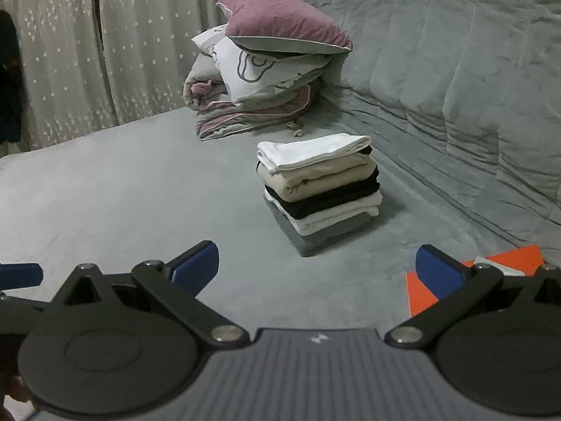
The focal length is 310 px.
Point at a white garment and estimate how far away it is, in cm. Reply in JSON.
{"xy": [278, 157], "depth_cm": 52.2}
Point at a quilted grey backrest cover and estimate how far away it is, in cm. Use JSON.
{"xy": [493, 69], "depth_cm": 43.3}
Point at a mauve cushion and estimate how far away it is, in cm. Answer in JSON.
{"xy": [262, 21], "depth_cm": 78.6}
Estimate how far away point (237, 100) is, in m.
0.954
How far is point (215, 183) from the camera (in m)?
0.772
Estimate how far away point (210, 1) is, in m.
2.022
